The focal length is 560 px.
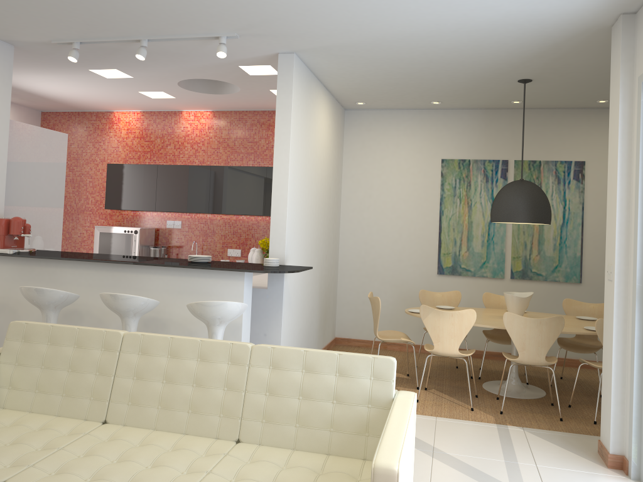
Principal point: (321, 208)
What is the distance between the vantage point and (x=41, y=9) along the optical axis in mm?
4388

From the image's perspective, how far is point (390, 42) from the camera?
15.7 ft

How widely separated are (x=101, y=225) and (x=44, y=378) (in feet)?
18.1

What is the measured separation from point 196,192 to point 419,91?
331cm

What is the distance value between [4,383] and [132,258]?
1.88m

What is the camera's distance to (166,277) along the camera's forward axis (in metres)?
4.70

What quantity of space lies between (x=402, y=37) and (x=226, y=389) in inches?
124

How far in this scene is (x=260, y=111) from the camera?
7.88 meters

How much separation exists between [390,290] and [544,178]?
7.90 ft

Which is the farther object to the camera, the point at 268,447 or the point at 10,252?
the point at 10,252

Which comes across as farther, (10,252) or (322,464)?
(10,252)

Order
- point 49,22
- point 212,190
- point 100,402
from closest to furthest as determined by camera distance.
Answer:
point 100,402 < point 49,22 < point 212,190

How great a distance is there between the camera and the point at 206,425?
294 centimetres

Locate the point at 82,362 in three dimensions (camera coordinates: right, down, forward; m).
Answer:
(-1.37, 0.89, 3.20)

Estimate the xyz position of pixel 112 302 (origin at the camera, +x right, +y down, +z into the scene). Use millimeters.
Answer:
(-1571, 708, 4182)

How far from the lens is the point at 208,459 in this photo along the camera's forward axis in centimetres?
267

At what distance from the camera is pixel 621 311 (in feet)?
12.7

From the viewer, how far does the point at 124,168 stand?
7.95 m

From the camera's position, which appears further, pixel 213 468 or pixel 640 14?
pixel 640 14

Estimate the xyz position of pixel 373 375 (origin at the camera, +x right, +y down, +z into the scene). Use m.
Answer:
(0.27, 0.86, 2.85)

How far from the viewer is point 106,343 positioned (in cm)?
321

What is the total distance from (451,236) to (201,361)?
15.6ft

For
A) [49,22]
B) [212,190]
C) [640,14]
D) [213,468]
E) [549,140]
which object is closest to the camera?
[213,468]
